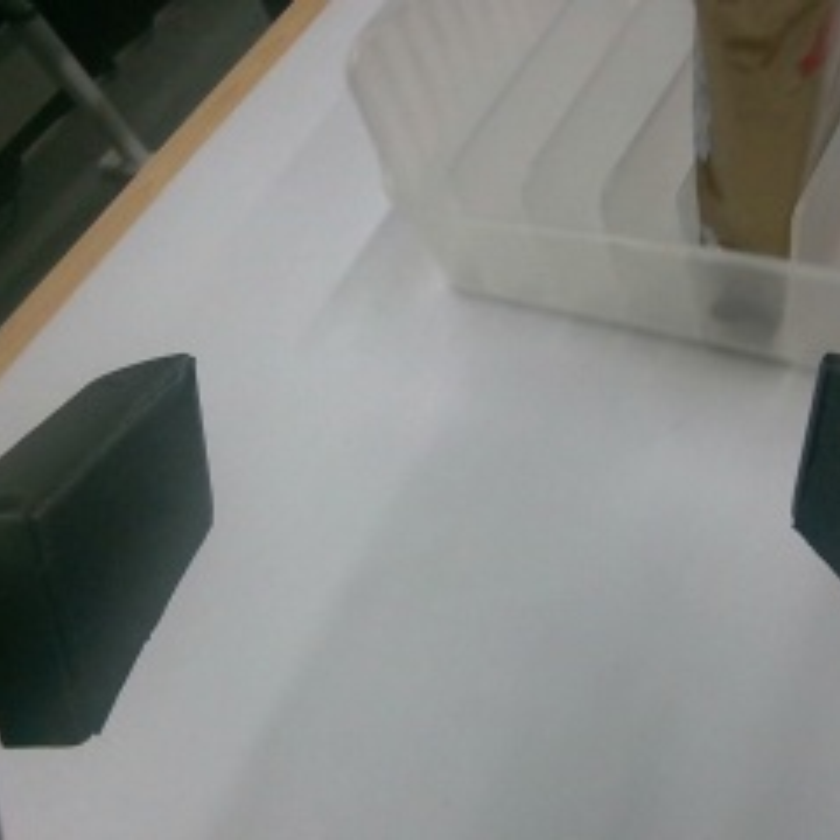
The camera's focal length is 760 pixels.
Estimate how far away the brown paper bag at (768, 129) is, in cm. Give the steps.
Physical size ~ 2.6 cm
Endpoints: (698, 129), (813, 129)
Size in pixels = 813 - 698 = 115 px
Depth = focal length * physical size / size in pixels = 760 * 2.6 / 115 = 17.2 cm
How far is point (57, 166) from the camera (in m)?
2.084
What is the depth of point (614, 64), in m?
0.316
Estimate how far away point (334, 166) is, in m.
0.380
